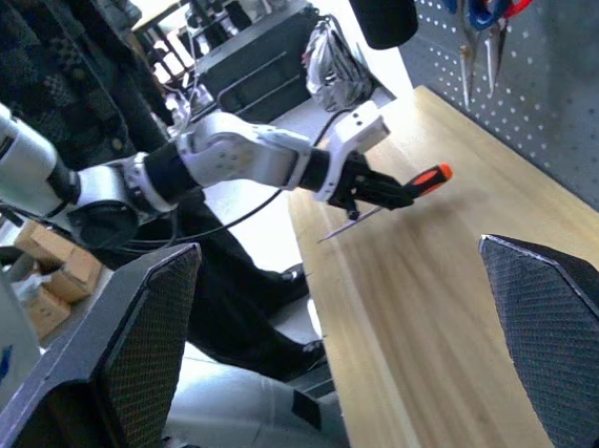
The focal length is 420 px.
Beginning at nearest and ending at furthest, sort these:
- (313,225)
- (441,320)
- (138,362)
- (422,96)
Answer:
(138,362), (441,320), (313,225), (422,96)

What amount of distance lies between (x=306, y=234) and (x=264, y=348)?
1.939ft

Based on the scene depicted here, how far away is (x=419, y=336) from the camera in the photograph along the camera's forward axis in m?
0.387

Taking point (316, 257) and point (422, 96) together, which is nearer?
point (316, 257)

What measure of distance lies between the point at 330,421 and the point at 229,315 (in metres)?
0.481

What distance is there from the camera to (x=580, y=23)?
0.280 metres

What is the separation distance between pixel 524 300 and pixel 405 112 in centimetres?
64.1

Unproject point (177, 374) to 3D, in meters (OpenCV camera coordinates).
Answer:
(-0.026, 0.031, 0.087)

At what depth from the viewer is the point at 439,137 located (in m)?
0.586

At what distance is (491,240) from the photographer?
10.0 centimetres

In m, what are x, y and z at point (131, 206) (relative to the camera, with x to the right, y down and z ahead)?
(-0.173, -0.018, 0.431)

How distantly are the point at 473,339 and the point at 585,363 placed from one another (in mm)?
321

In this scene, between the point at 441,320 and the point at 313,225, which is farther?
the point at 313,225

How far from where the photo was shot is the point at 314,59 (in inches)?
78.36

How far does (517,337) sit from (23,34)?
0.747 meters

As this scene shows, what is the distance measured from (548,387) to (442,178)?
43.0 centimetres

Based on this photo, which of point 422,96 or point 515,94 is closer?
point 515,94

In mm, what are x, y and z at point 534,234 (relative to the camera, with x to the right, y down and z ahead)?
(230, 10, 401)

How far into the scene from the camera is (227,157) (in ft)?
1.372

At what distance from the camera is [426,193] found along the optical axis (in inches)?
19.49

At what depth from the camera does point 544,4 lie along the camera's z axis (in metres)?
0.304

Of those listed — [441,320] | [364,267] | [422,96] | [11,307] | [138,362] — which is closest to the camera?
[138,362]

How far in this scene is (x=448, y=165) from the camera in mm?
485
